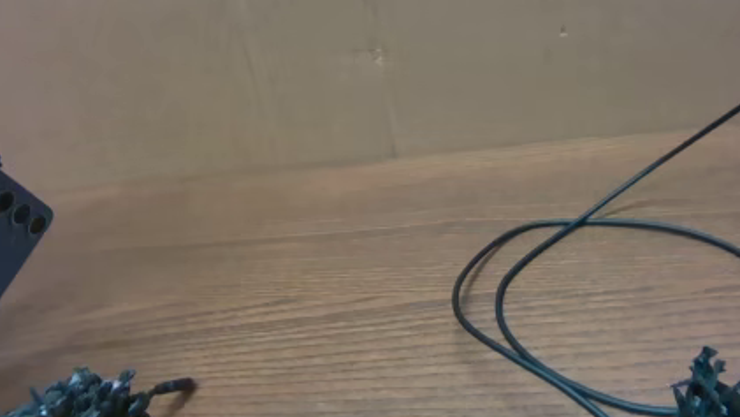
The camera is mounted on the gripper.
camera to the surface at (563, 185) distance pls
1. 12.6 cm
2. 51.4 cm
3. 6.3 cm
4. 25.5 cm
2. 51.4 cm
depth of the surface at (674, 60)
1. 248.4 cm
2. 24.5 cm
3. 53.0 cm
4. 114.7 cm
3. 53.0 cm
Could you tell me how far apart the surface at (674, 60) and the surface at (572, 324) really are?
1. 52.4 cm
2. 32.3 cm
2. 32.3 cm
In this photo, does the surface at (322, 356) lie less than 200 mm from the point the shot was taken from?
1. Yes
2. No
2. No
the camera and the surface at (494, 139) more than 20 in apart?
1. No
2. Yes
2. Yes
